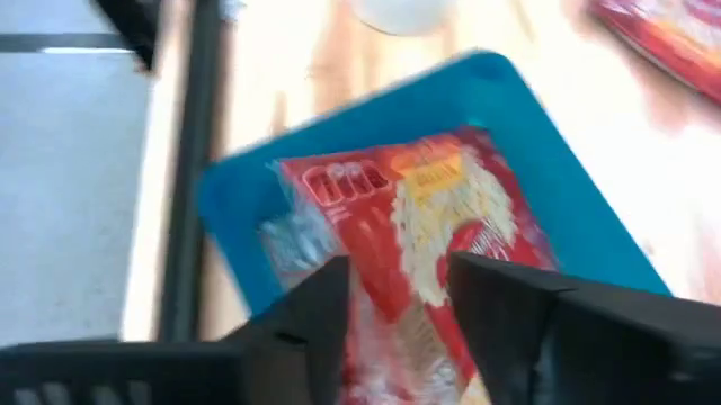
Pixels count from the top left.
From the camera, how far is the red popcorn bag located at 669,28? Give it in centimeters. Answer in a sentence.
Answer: The camera sees the red popcorn bag located at 669,28 at a depth of 29.4 cm.
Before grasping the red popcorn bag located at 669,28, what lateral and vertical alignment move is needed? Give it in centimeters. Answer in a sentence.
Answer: Relative to where the gripper currently aims, the red popcorn bag located at 669,28 lies 23.8 cm right and 9.1 cm up.
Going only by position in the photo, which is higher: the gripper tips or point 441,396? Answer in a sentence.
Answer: In the photo, the gripper tips appear higher than point 441,396.
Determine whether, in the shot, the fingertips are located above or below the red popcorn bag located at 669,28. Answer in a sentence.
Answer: In the shot, the fingertips are below the red popcorn bag located at 669,28.
